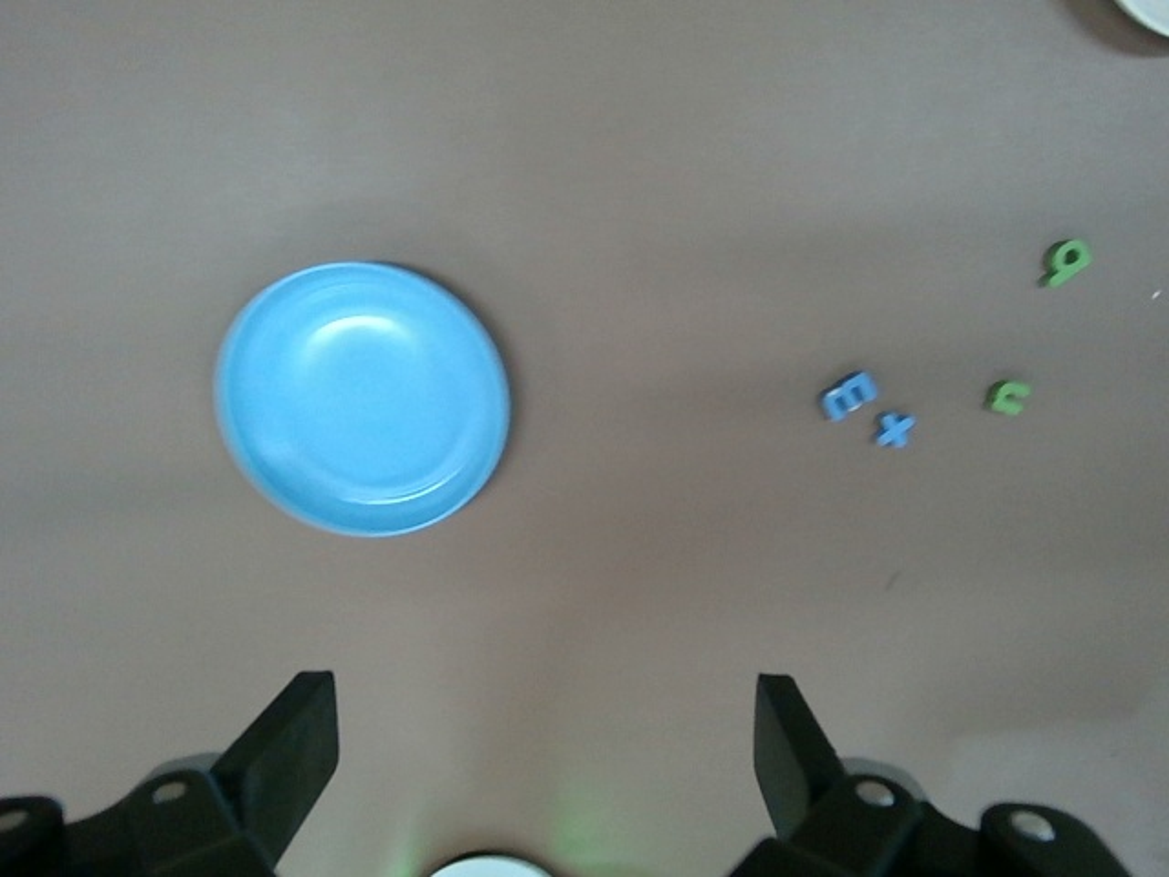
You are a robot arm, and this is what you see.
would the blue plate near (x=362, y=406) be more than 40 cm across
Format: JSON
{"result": false}
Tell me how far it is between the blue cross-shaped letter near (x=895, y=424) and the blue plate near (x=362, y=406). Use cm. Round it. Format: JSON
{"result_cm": 40}
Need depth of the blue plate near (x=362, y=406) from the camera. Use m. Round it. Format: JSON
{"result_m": 0.52}
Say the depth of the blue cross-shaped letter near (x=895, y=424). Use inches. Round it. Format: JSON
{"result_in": 21}
